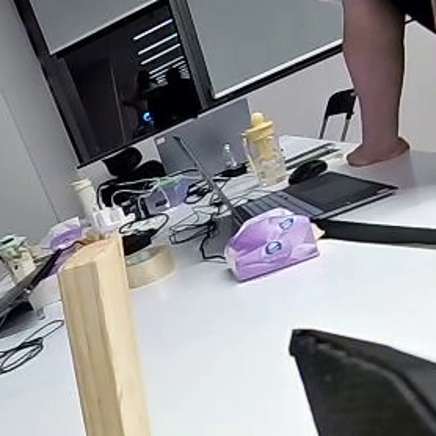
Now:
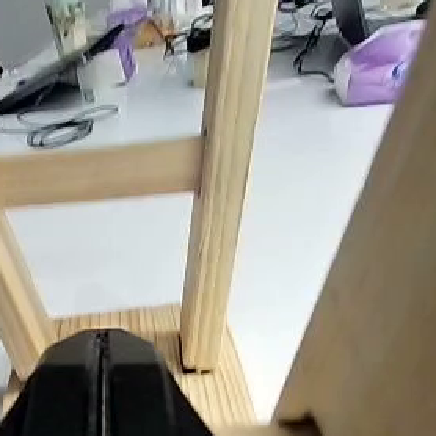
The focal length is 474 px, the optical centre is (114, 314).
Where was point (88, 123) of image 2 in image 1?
[39, 341]
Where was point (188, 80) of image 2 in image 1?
hidden
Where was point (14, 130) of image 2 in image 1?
out of view
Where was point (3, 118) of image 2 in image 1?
out of view
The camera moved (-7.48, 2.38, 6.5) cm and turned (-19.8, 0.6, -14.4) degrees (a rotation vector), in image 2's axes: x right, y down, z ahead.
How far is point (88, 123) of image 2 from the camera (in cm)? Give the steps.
In image 1: (39, 341)
Lens distortion: small
Without the rotation = (39, 341) rotated by (19.8, -0.6, 14.4) degrees = (47, 153)
Disparity in x = 47 - 88 = -41 px
Pixels from centre = 47 - 114 = -67 px
Depth = (focal length · move right - pixels from centre · move ahead) / disparity = (474 · (-7.48) - (-67) · 6.5) / (-41) = (-3545.52 - (-435.5)) / (-41) = -3110.02 / (-41) = 75.9 cm
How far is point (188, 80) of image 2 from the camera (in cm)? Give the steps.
In image 1: hidden, so can't triangulate
Depth ≈ 86.1 cm
